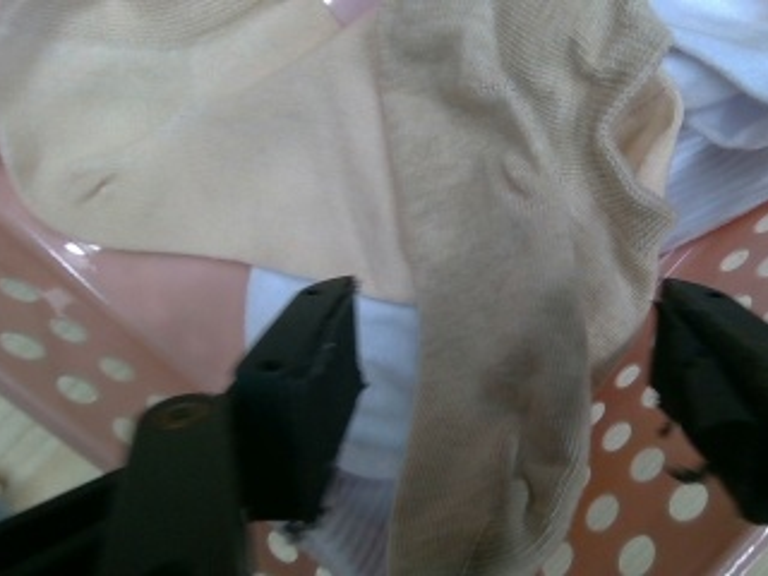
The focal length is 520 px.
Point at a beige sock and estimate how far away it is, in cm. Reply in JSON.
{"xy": [186, 109], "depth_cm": 14.4}
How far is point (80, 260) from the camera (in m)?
0.15
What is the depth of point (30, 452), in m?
0.15
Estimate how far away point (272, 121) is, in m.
0.14
